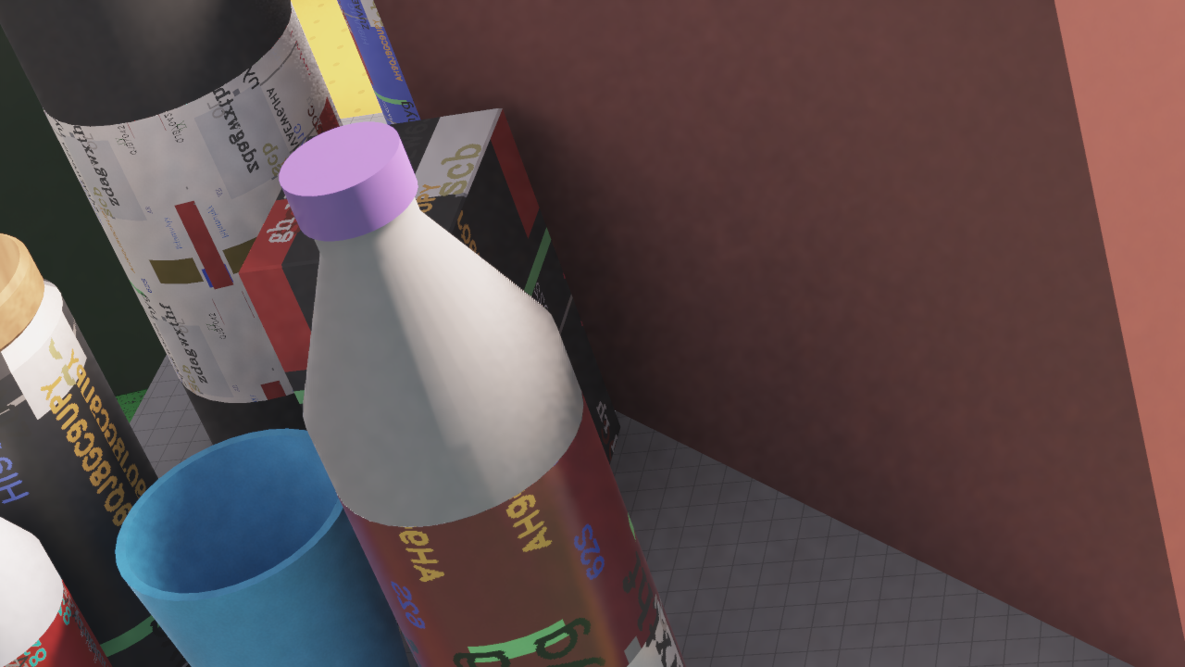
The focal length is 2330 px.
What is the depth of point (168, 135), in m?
0.73
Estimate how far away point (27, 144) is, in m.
2.47
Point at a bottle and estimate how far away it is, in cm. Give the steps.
Location: (460, 434)
Edge pixels: (326, 468), (573, 372)
Span in pixels = sqrt((573 - 326)^2 + (468 - 372)^2) = 265 px
Physical span: about 6.6 cm
Distance from the camera = focal length * physical span / span in pixels = 2330 * 6.6 / 265 = 58.0 cm
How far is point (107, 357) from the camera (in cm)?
263.9
